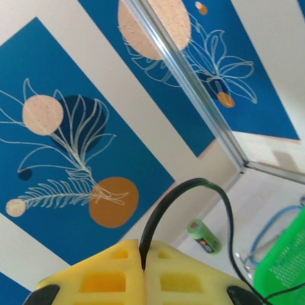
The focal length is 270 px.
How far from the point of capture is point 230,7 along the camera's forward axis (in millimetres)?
553

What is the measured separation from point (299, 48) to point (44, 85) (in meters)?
0.572

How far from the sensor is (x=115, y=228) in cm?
83.7

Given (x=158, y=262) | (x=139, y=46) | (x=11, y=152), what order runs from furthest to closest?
(x=139, y=46) → (x=11, y=152) → (x=158, y=262)

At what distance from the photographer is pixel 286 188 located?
2.566 ft

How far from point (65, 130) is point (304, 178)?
0.681 metres

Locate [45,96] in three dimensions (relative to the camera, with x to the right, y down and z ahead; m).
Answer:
(-0.276, -0.144, 0.687)

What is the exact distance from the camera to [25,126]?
678mm

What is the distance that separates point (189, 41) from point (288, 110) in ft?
0.998

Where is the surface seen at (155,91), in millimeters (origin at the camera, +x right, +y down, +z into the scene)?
(7, -182, 817)

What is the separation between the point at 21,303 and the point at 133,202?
1.412ft

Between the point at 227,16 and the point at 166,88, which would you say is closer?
the point at 227,16

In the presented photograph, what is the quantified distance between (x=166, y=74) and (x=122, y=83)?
0.144 metres

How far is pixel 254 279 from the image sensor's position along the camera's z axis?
54.8cm

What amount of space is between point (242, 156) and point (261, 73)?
0.405m

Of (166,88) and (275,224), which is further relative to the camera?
(166,88)

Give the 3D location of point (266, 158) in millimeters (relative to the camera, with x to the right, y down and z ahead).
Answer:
(368, 20, 894)

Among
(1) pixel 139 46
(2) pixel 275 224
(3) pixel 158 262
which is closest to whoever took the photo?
(3) pixel 158 262

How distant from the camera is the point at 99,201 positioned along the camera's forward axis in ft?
2.622

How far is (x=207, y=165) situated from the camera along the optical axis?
0.952 meters

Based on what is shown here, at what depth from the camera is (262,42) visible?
1.843 ft

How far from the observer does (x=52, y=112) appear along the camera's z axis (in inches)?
27.62

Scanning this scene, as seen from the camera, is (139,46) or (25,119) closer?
(25,119)
